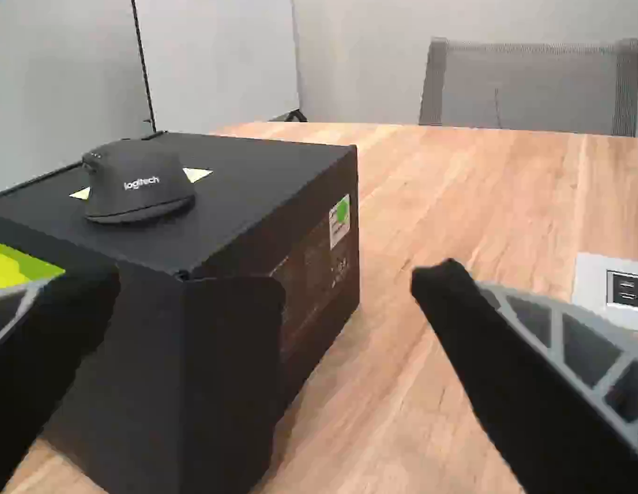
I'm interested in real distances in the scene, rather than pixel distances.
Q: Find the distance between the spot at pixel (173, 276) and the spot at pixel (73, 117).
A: It's about 209.6 centimeters.
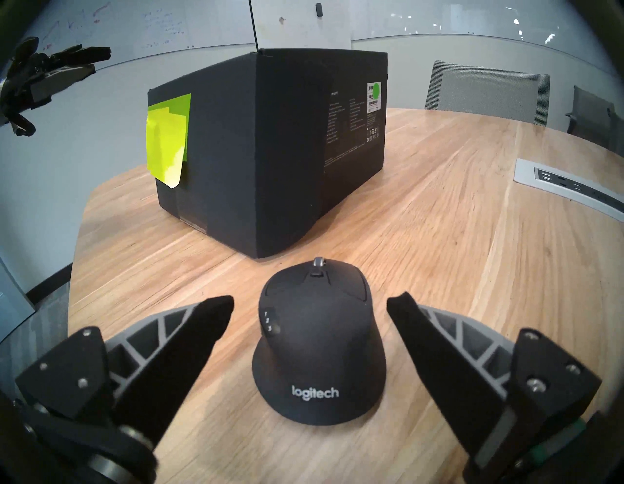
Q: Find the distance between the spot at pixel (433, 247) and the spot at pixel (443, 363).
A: It's about 14.7 centimeters.
